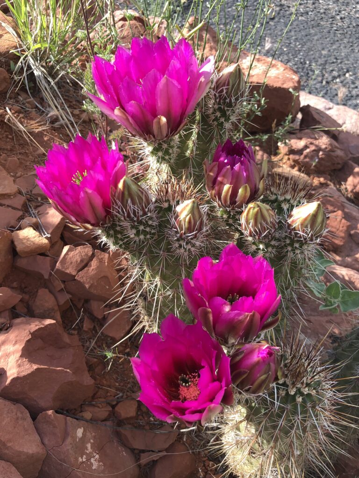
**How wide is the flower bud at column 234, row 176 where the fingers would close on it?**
4.4cm

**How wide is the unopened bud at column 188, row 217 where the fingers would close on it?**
2.0cm

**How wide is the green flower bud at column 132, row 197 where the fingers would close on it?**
2.0cm

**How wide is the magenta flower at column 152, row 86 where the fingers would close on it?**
8.5cm

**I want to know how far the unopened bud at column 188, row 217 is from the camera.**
49.8cm

